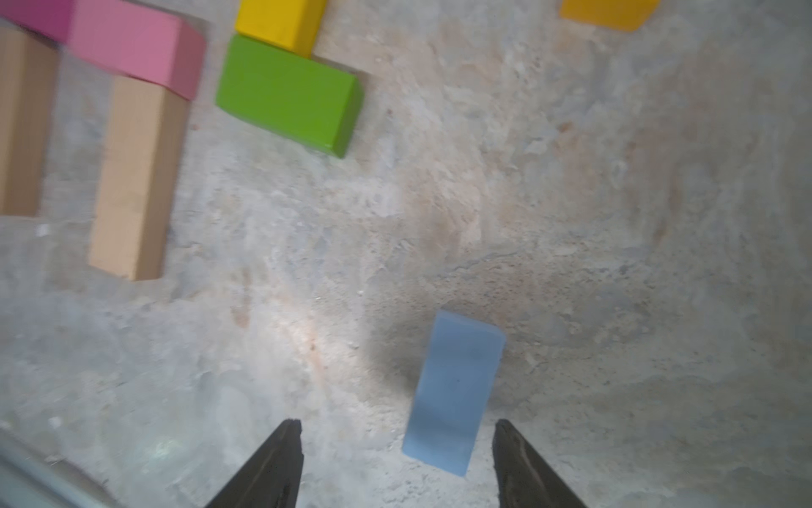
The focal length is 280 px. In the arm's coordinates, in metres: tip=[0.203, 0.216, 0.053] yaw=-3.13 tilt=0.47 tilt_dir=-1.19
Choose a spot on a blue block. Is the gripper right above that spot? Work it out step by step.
Blue block: at (455, 391)
Spot straight below the gripper: (411, 378)
Gap right in the picture: about 0.020 m
Gap up in the picture: about 0.004 m
Picture right, in the arm's axes = (cos(yaw), sin(yaw)) = (cos(-3.13), sin(-3.13)) = (-1.000, -0.012)
Picture up, in the arm's axes = (-sin(yaw), cos(yaw)) = (0.012, -1.000)
Move = gap right * picture right + gap up * picture up = 0.020 * (-1.000, -0.012) + 0.004 * (0.012, -1.000) = (-0.020, -0.004) m
New position = tip + move = (0.203, 0.216) + (-0.020, -0.004) = (0.183, 0.212) m
Length of the move = sqrt((-0.020)^2 + (-0.004)^2) = 0.02040 m
Lined up (within 0.02 m)? 0.02040 >= 0.02, so no
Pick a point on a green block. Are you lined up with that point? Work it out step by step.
Green block: at (285, 94)
Spot straight below the gripper: (411, 378)
Gap right in the picture: about -0.055 m
Gap up in the picture: about 0.122 m
Picture right, in the arm's axes = (cos(yaw), sin(yaw)) = (cos(-3.13), sin(-3.13)) = (-1.000, -0.012)
Picture up, in the arm's axes = (-sin(yaw), cos(yaw)) = (0.012, -1.000)
Move = gap right * picture right + gap up * picture up = -0.055 * (-1.000, -0.012) + 0.122 * (0.012, -1.000) = (0.056, -0.121) m
New position = tip + move = (0.203, 0.216) + (0.056, -0.121) = (0.259, 0.095) m
Length of the move = sqrt(0.056^2 + (-0.121)^2) = 0.133 m
Lined up (within 0.02 m)? 0.133 >= 0.02, so no
